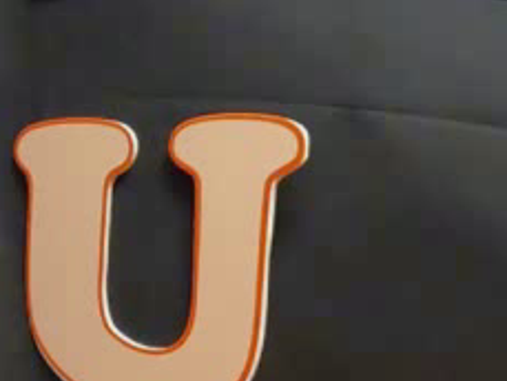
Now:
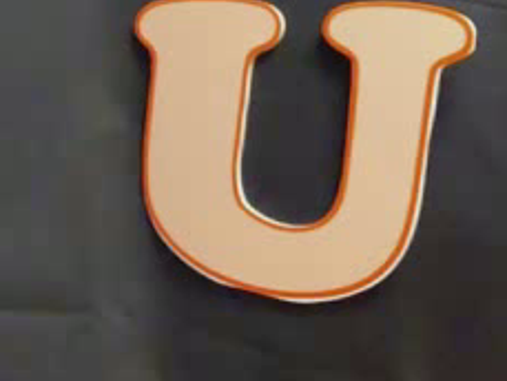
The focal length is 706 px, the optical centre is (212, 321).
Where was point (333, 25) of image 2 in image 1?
[177, 143]
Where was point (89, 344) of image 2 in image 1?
out of view
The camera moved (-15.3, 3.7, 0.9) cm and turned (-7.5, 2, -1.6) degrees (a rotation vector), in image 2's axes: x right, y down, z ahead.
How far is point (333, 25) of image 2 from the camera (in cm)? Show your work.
Match in image 1: (177, 143)
Lens distortion: too large to triangulate
Depth ≈ 58.7 cm
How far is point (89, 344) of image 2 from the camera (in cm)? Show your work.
Match in image 1: out of view, so can't triangulate
Depth ≈ 70.6 cm
